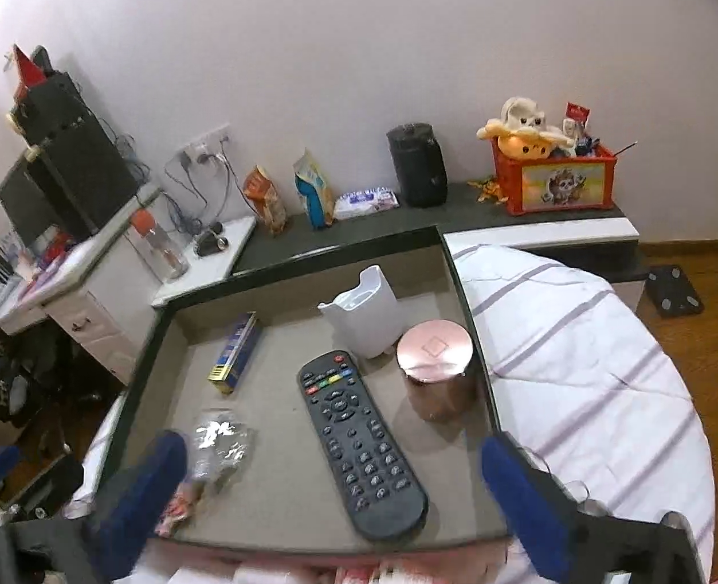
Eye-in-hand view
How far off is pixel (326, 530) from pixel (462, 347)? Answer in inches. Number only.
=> 5
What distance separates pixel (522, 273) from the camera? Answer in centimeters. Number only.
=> 29
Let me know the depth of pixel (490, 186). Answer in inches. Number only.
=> 39
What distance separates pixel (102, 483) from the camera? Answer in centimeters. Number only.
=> 19
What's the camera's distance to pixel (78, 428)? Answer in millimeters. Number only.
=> 1331
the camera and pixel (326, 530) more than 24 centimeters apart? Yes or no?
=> No.
